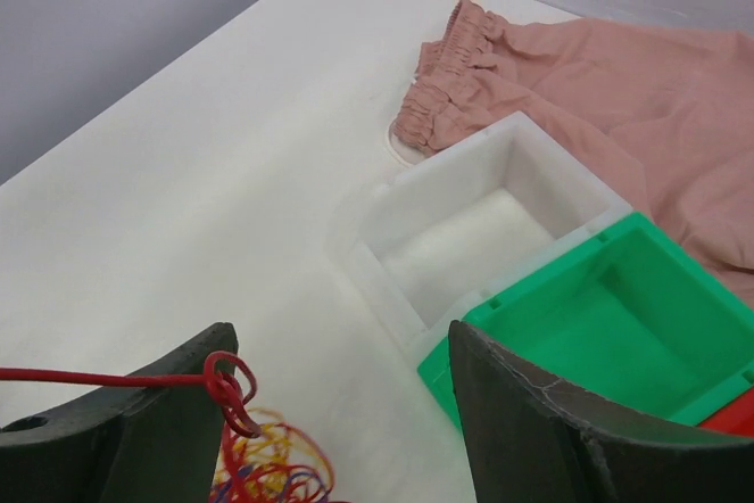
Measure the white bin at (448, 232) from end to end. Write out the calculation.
True size ~ 18.7 cm
Edges: (364, 296), (565, 151)
Apparent size = sqrt((565 - 364)**2 + (296 - 151)**2) = 248 px
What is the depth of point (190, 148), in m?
0.524
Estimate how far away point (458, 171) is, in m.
0.396
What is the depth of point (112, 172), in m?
0.522
